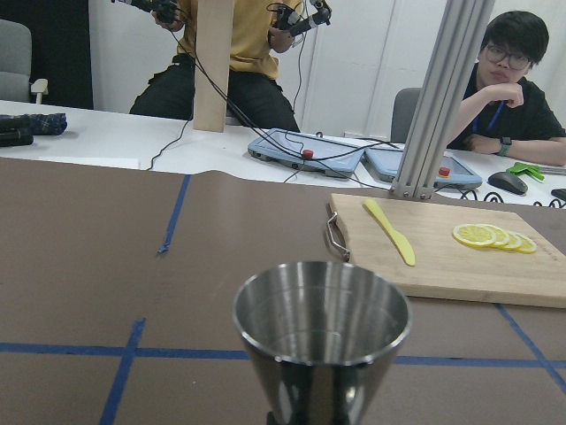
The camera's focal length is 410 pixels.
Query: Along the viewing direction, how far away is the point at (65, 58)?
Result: 2161 mm
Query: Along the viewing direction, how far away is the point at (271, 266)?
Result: 499 mm
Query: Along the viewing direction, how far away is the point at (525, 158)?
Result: 1443 mm
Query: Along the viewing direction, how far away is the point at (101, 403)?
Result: 309 mm
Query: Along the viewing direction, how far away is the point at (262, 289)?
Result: 130 mm
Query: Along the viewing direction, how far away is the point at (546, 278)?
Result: 524 mm
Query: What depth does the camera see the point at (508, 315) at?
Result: 474 mm
